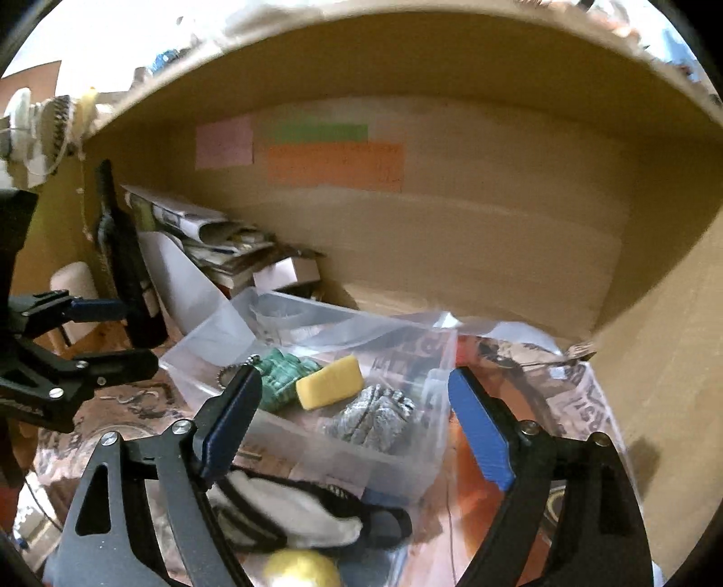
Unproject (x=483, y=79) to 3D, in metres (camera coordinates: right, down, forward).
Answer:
(0.118, -0.203, 0.177)

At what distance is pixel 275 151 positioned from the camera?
0.362m

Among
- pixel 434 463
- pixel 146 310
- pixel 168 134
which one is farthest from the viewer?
pixel 168 134

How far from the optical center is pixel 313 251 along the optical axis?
0.415 meters

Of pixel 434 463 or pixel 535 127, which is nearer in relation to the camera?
pixel 434 463

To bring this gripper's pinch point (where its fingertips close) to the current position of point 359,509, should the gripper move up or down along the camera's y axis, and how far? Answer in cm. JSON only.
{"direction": "down", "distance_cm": 10.7}

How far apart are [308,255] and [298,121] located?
0.652 ft

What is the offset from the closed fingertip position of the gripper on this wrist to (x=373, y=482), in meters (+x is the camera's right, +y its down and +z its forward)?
(0.013, 0.106, 0.055)

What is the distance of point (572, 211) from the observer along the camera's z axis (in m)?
0.252

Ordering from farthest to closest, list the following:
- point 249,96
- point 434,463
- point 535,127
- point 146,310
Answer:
point 146,310, point 249,96, point 535,127, point 434,463

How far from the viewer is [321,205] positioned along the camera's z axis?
379 mm

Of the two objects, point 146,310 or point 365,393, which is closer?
point 365,393

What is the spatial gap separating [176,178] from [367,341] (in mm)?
498

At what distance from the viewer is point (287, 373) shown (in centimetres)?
27.7

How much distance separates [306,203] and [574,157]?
0.371m

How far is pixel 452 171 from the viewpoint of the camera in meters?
0.296

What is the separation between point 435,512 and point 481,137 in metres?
0.384

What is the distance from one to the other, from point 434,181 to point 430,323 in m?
0.198

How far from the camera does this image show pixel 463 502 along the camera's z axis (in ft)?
0.590

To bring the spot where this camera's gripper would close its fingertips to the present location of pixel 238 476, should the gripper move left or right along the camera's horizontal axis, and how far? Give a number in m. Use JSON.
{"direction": "left", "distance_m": 0.088}

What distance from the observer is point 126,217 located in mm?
279

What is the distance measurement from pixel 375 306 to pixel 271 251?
0.590ft

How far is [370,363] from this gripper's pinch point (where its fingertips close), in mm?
212

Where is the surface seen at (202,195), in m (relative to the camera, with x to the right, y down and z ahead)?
(-0.290, -0.197, 0.445)

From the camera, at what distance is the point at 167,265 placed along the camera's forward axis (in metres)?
0.328

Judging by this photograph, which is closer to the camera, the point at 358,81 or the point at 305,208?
the point at 358,81

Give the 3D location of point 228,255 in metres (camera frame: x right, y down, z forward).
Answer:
(-0.169, -0.059, 0.340)
